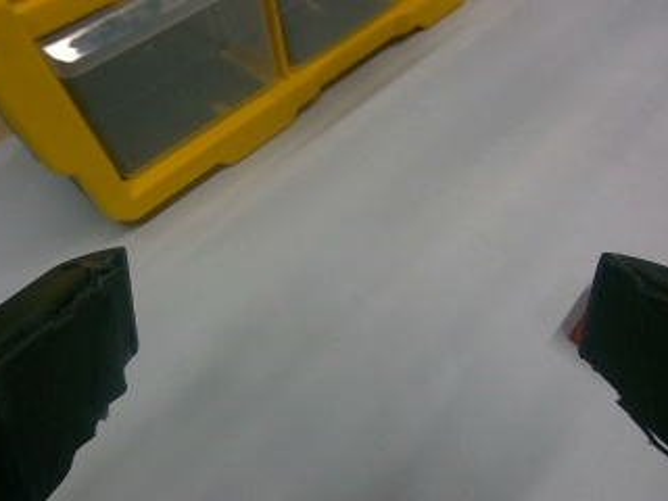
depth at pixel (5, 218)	27cm
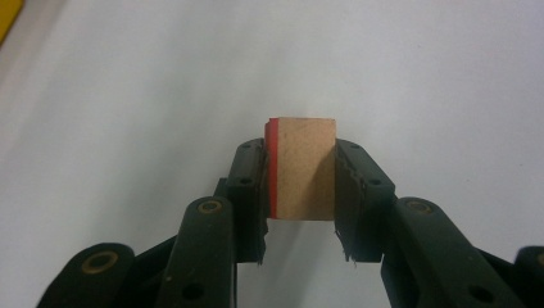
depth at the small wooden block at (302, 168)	9cm
